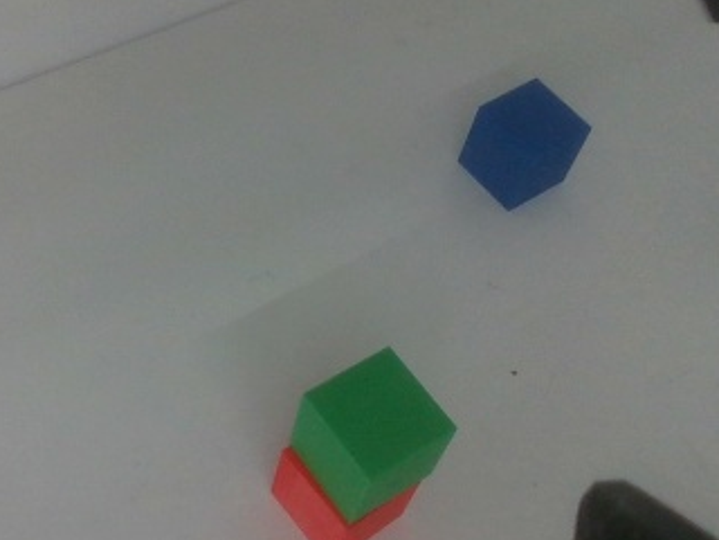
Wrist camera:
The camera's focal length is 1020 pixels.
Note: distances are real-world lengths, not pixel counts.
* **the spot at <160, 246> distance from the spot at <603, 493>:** 542 mm
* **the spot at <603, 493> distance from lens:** 115 mm
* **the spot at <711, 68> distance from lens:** 807 mm
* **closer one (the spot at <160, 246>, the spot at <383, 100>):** the spot at <160, 246>
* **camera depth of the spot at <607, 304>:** 647 mm
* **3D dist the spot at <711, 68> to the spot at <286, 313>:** 399 mm
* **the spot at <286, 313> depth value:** 615 mm
